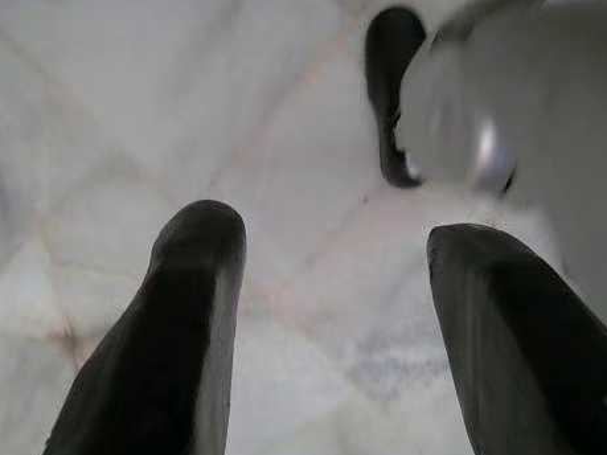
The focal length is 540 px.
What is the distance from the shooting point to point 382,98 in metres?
0.563

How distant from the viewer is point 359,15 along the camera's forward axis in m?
0.564

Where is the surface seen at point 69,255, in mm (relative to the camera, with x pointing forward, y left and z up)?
(630, 273, -32)

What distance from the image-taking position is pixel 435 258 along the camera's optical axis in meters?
0.103

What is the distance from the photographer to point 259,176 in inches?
23.75

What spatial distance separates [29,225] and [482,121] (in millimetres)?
561

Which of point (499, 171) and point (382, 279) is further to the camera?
point (382, 279)

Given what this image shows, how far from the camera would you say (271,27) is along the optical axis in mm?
569

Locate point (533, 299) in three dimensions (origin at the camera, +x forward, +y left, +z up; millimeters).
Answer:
(71, -30, -9)

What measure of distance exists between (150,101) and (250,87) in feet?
0.368

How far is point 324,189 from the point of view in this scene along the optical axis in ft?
1.986

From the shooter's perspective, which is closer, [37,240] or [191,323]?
[191,323]

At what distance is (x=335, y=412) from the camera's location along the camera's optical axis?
0.667 meters

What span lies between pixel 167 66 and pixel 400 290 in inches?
14.24

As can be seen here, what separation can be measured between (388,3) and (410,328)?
365mm

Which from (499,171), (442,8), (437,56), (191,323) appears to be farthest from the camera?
(442,8)

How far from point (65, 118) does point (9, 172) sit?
3.65 inches

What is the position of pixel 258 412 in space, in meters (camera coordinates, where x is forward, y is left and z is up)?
(0.672, 0.055, -0.226)

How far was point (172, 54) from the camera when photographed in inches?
22.71

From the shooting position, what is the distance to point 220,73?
1.902 feet

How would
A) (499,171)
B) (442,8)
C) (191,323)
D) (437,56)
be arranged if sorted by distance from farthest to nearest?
(442,8) → (437,56) → (499,171) → (191,323)

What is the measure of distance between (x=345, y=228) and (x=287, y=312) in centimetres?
12.2

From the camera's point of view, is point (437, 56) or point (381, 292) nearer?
point (437, 56)
